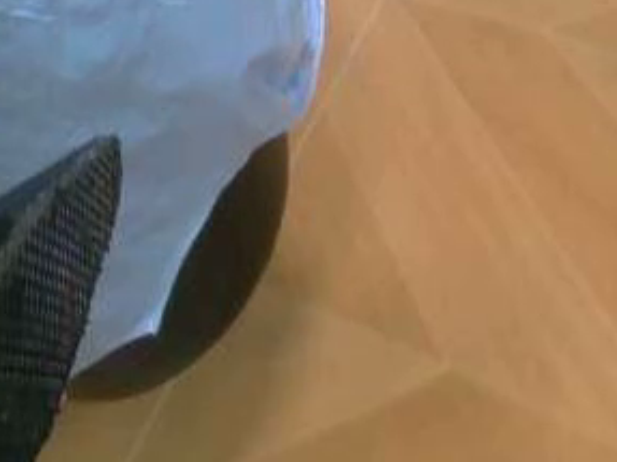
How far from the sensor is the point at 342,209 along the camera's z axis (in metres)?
0.668

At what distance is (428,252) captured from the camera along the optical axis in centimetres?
63.4

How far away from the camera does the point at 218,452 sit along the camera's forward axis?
0.540 metres

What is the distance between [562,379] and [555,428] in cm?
3.6

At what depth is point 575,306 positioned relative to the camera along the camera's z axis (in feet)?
1.948

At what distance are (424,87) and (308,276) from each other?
240 millimetres

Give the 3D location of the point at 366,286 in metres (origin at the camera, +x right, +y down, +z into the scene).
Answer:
(0.052, 0.036, 0.617)

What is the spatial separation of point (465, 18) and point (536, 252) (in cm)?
29.1

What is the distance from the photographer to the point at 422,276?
620mm

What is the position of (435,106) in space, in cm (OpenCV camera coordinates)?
(13.9, -10.2, 74.4)

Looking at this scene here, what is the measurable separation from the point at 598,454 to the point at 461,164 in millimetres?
255

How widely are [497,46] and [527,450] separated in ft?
1.305

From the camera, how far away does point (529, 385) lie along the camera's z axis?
555 millimetres

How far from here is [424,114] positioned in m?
0.736

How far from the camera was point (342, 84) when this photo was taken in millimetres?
770

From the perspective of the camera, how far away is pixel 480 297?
605 millimetres

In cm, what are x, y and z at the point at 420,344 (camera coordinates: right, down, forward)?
(9.4, 7.0, 58.2)
